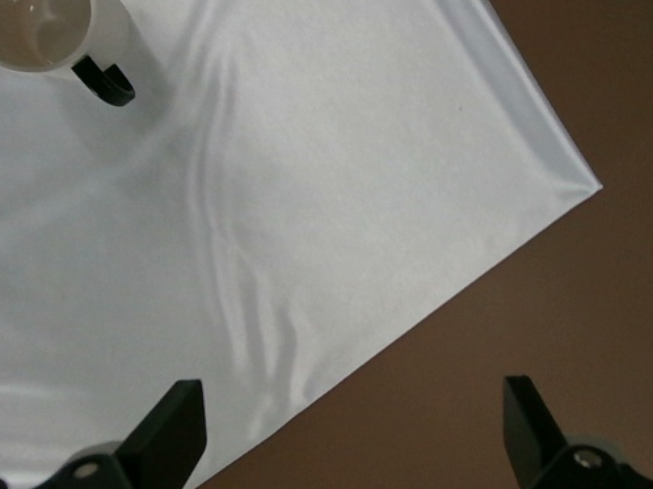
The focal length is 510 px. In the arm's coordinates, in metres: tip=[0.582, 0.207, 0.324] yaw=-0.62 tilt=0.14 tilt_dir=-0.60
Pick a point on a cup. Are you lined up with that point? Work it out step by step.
Cup: pixel (39, 17)
Going straight down, the gripper lands at: (325, 225)
Error right in the image ≈ -0.229 m
Error up in the image ≈ 0.185 m
Image right, in the arm's axes = (cos(yaw), sin(yaw)) = (cos(-0.62), sin(-0.62)) = (0.814, -0.581)
Image up, in the arm's axes = (-sin(yaw), cos(yaw)) = (0.581, 0.814)
Move = error right × image right + error up × image up = -0.229 × (0.814, -0.581) + 0.185 × (0.581, 0.814) = (-0.079, 0.284) m
Goal = tip + move = (0.582, 0.207) + (-0.079, 0.284) = (0.503, 0.491) m
Distance to move = √((-0.079)² + 0.284²) = 0.295 m
Lined up (within 0.02 m)? 0.295 ≥ 0.02, so no
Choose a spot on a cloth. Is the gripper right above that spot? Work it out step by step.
Cloth: pixel (340, 142)
Going straight down, the gripper lands at: (325, 225)
Error right in the image ≈ 0.016 m
Error up in the image ≈ 0.079 m
Image right, in the arm's axes = (cos(yaw), sin(yaw)) = (cos(-0.62), sin(-0.62)) = (0.814, -0.581)
Image up, in the arm's axes = (-sin(yaw), cos(yaw)) = (0.581, 0.814)
Move = error right × image right + error up × image up = 0.016 × (0.814, -0.581) + 0.079 × (0.581, 0.814) = (0.059, 0.055) m
Goal = tip + move = (0.582, 0.207) + (0.059, 0.055) = (0.641, 0.262) m
Distance to move = √(0.059² + 0.055²) = 0.081 m
Lined up (within 0.02 m)? 0.081 ≥ 0.02, so no
